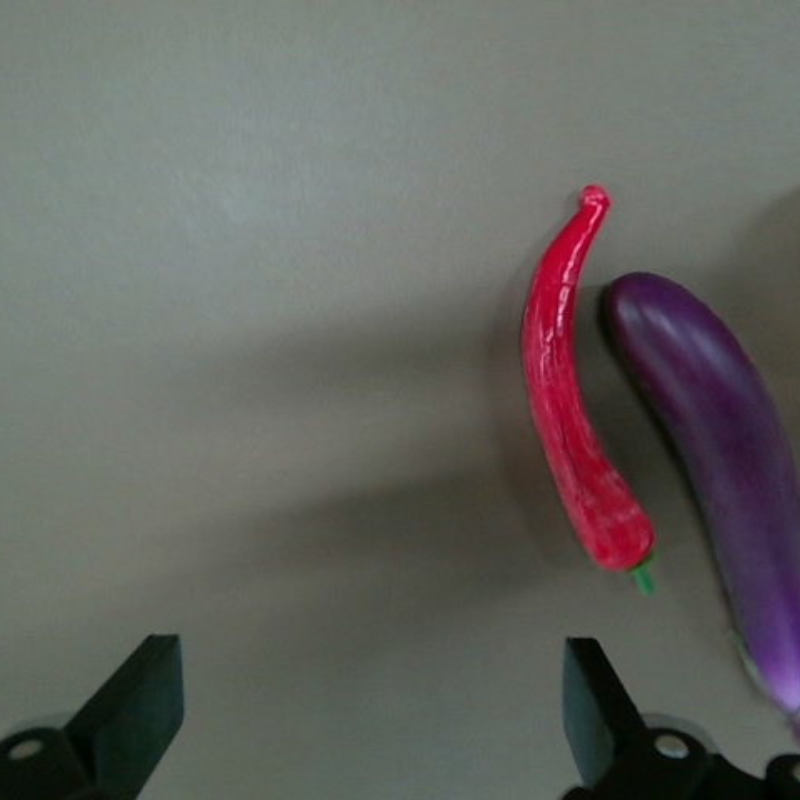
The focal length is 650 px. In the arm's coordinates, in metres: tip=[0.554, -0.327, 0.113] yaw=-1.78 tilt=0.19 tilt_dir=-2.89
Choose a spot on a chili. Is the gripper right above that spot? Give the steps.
Chili: pixel (570, 419)
Going straight down, the gripper lands at: (366, 482)
Gap right in the picture ~ 0.083 m
Gap up in the picture ~ 0.029 m
Picture right, in the arm's axes = (cos(yaw), sin(yaw)) = (cos(-1.78), sin(-1.78)) = (-0.208, -0.978)
Picture up, in the arm's axes = (-sin(yaw), cos(yaw)) = (0.978, -0.208)
Move = gap right * picture right + gap up * picture up = 0.083 * (-0.208, -0.978) + 0.029 * (0.978, -0.208) = (0.011, -0.087) m
Goal = tip + move = (0.554, -0.327) + (0.011, -0.087) = (0.565, -0.414) m
Distance to move = sqrt(0.011**2 + (-0.087)**2) = 0.088 m
Lined up (within 0.02 m)? 0.088 >= 0.02, so no
